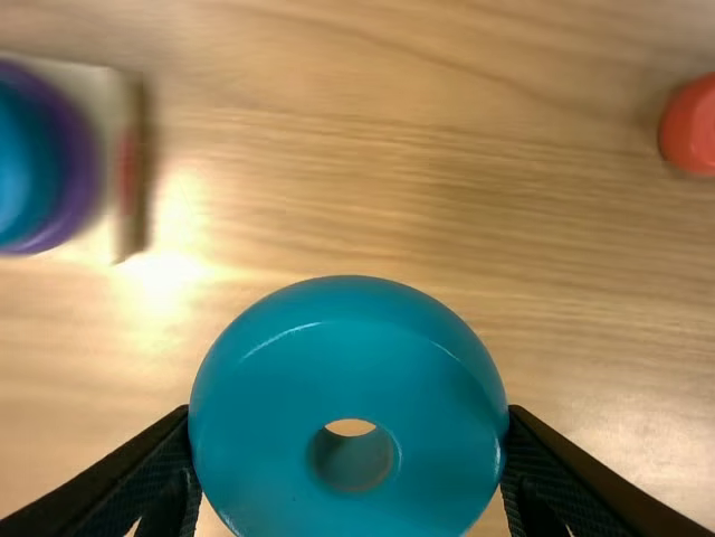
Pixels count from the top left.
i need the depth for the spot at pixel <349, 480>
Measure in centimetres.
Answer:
It's roughly 8.4 centimetres from the lens.
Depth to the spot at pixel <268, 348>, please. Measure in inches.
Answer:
Its depth is about 2.9 inches.
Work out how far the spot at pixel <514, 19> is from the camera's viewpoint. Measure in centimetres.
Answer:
Roughly 18.9 centimetres from the viewpoint.
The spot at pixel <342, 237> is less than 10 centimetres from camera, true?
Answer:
No
